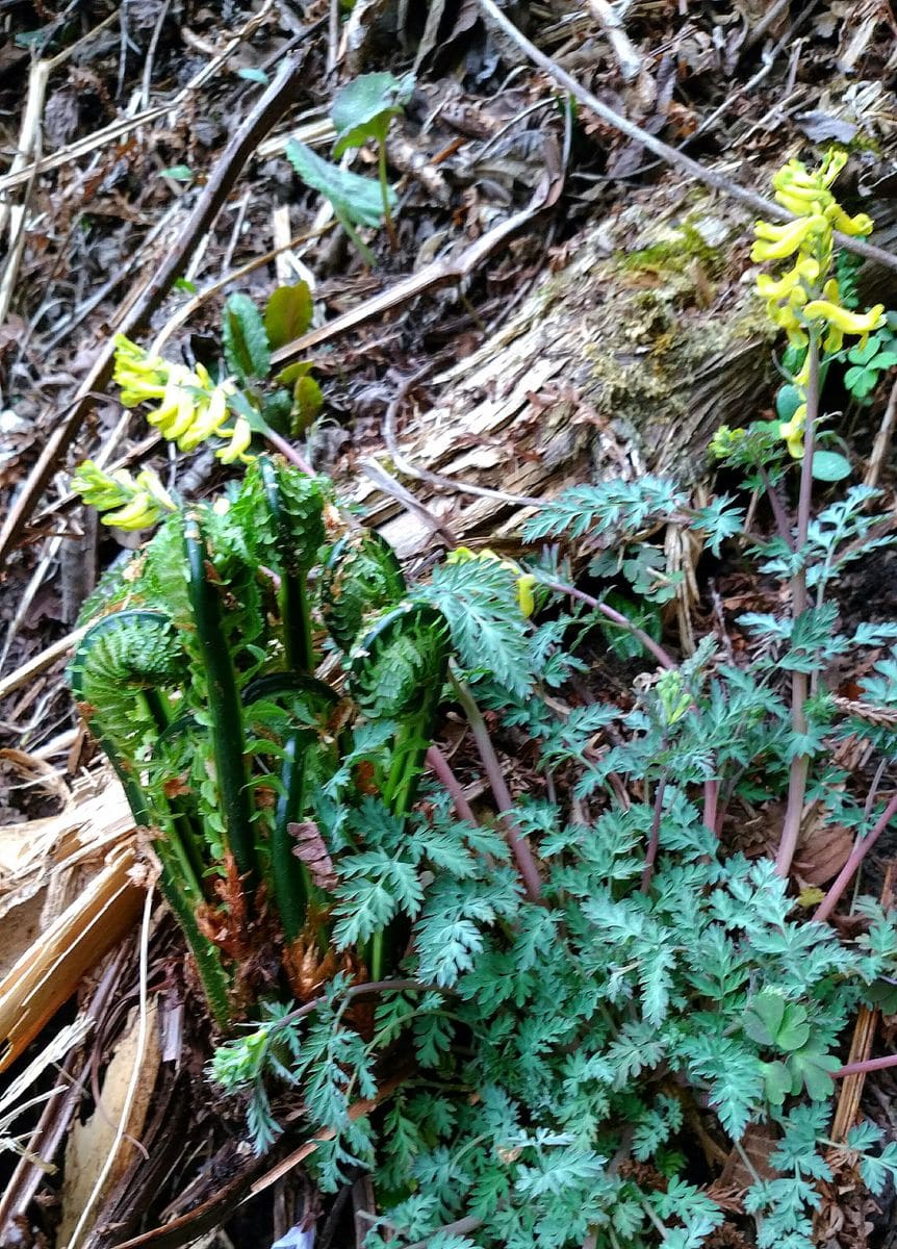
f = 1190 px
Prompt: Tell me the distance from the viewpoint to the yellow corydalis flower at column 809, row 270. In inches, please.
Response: 18in

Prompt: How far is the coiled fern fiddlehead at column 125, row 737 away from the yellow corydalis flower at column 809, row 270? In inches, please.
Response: 12in

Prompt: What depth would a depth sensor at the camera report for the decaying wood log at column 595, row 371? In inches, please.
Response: 24in

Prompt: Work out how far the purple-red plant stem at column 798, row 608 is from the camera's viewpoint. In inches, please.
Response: 20in

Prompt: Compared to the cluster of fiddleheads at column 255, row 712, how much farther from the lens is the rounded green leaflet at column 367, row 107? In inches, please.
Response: 12in

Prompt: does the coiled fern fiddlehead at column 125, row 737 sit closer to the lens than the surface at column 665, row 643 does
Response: yes

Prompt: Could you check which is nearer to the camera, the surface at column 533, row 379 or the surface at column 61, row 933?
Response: the surface at column 61, row 933

